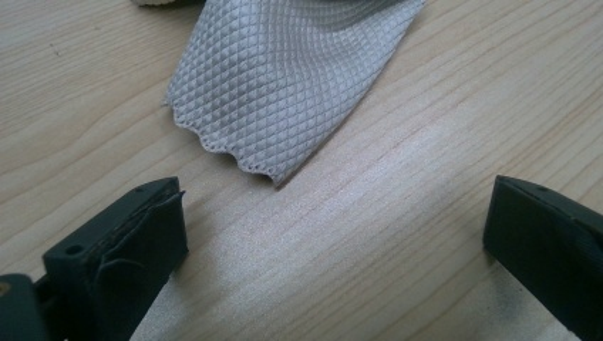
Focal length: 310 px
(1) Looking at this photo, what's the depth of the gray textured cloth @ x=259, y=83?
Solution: 3.8 inches
